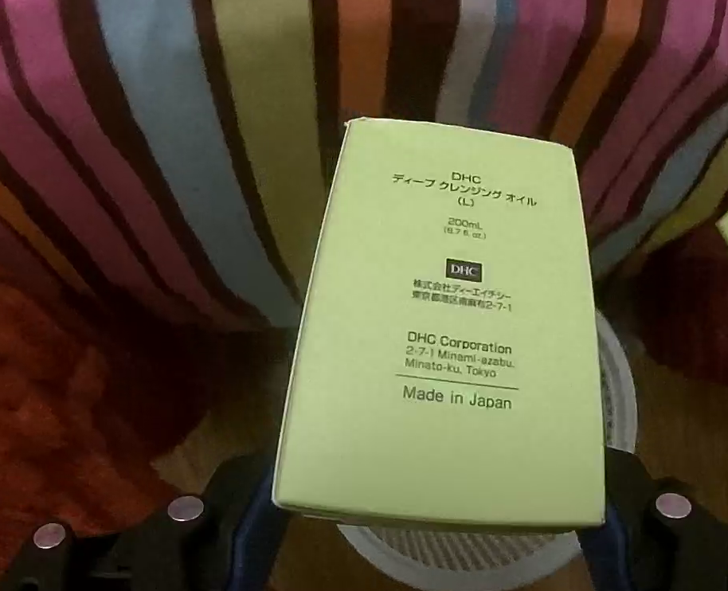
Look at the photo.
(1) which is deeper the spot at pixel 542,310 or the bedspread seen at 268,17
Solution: The bedspread seen at 268,17.
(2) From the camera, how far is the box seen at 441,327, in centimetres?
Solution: The box seen at 441,327 sits about 8.1cm away.
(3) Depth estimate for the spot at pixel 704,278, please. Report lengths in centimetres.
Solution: Roughly 37.0cm from the viewpoint.
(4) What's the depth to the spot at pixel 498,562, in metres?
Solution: Estimated at 0.324m.
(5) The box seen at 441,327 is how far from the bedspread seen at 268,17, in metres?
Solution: ~0.114m
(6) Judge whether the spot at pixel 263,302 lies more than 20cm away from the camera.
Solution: Yes.
